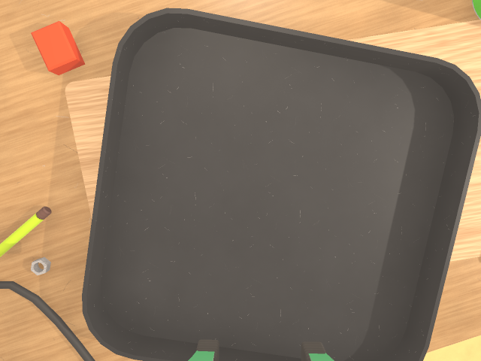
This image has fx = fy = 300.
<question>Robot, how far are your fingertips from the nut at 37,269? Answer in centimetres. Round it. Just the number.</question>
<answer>23</answer>
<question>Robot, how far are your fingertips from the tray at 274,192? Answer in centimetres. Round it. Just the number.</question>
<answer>14</answer>
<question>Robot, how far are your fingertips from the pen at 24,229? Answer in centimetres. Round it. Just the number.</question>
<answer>23</answer>
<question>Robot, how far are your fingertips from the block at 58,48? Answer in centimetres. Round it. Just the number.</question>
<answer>26</answer>
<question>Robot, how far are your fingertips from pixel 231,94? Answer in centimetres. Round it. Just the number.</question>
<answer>19</answer>
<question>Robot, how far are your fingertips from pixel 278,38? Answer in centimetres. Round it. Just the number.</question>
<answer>22</answer>
